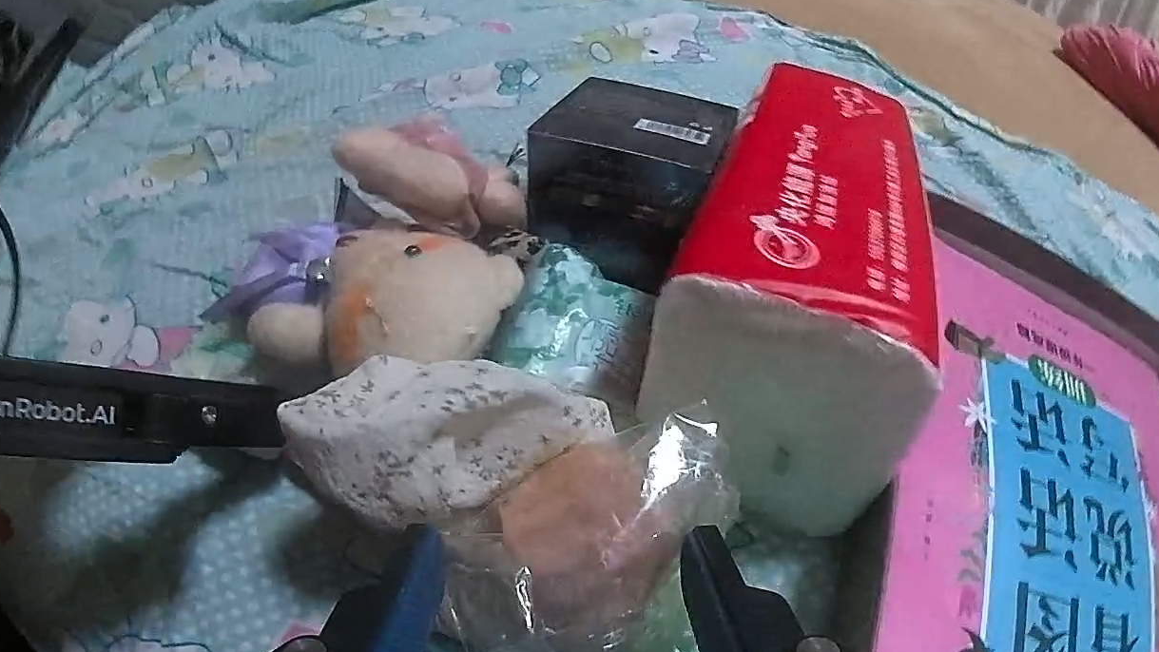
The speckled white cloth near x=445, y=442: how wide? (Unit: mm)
37 millimetres or so.
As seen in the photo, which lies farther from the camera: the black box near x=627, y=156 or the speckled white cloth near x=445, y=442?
The black box is more distant.
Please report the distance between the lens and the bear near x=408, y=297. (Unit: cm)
Around 14.5 centimetres.
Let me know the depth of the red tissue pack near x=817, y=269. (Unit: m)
The red tissue pack near x=817, y=269 sits about 0.130 metres away.
